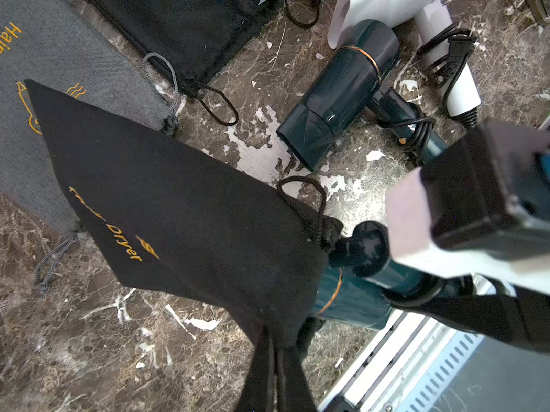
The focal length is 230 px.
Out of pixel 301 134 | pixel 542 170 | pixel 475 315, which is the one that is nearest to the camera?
pixel 542 170

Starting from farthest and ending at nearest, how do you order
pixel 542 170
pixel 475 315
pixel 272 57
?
pixel 272 57 → pixel 475 315 → pixel 542 170

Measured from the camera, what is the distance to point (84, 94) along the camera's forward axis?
0.275 m

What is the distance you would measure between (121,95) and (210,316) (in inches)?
10.96

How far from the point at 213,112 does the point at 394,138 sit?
24.7 cm

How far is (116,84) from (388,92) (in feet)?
1.074

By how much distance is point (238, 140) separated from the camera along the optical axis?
29.9 cm

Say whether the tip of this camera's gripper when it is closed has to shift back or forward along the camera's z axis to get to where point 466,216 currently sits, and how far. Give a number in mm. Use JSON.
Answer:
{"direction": "back", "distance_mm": 33}

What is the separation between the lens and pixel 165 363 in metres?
0.292

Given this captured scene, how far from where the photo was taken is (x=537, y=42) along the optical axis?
0.344m

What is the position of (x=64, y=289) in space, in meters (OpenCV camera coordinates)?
(-0.256, 0.095, 0.279)

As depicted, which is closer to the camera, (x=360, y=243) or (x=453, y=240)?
(x=453, y=240)

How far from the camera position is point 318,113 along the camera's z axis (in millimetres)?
251

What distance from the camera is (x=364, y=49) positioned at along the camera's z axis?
0.811 ft

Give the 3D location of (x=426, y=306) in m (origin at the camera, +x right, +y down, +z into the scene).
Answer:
(0.094, 0.059, 0.144)

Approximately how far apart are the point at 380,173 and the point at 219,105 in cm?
23.2

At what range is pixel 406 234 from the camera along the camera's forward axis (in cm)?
8.4

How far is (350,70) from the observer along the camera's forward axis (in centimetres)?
24.9

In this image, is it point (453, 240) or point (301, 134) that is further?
point (301, 134)

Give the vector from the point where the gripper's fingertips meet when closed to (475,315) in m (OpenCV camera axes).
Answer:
(0.102, 0.002, 0.022)

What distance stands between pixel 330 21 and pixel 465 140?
32.7 cm

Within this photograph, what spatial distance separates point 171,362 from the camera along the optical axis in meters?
0.293

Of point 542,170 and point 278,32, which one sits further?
point 278,32

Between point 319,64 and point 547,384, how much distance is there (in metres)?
0.556

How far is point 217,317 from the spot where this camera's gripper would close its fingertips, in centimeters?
23.2

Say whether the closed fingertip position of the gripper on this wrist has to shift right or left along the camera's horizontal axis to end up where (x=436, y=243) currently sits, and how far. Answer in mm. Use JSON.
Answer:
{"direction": "right", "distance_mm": 50}

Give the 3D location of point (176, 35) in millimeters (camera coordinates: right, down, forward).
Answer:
(-120, -195, 280)
